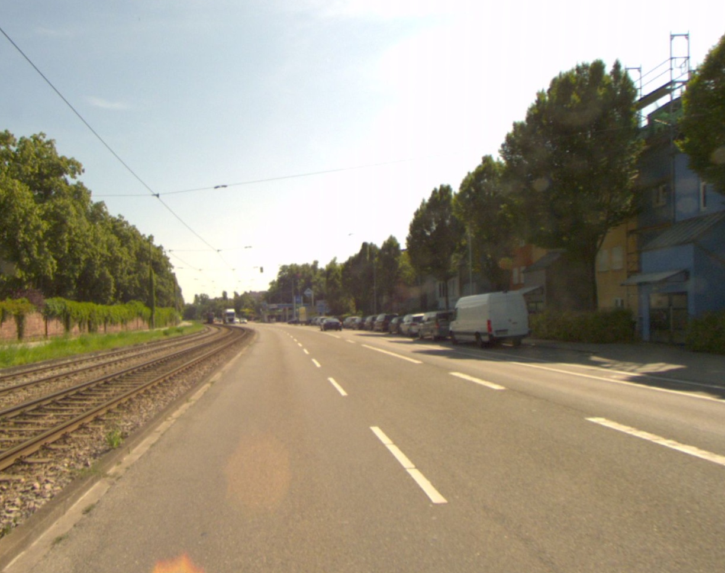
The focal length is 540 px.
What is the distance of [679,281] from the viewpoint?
23201mm

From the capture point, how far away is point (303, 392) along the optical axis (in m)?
11.3

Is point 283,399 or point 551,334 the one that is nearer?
point 283,399

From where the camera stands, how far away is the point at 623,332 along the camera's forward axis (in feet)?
83.8

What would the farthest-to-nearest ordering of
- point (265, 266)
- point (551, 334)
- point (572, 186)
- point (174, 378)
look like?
point (265, 266) → point (551, 334) → point (572, 186) → point (174, 378)

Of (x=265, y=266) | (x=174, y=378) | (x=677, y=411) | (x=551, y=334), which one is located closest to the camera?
(x=677, y=411)

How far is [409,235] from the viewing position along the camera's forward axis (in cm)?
5103

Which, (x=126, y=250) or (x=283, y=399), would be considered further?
(x=126, y=250)

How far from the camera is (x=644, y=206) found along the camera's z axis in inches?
1162

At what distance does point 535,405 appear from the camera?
9620 millimetres

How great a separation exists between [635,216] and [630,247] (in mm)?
4013

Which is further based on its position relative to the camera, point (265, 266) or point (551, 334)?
point (265, 266)

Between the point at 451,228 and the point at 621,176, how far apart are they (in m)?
22.1

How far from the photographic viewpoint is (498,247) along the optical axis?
123 ft

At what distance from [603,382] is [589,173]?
14.7 meters

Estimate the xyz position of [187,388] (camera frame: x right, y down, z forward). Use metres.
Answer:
(-4.13, 2.38, 11.91)

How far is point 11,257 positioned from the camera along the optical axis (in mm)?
31405

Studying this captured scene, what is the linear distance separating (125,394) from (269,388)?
3.34m

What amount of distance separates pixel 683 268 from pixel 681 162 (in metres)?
5.18

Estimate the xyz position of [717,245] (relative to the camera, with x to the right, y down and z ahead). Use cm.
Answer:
(1260, -138, 2240)

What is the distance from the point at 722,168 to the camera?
20615 mm

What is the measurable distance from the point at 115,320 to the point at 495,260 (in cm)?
3570

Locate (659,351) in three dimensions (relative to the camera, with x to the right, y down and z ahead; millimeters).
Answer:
(10693, 2495, 22092)
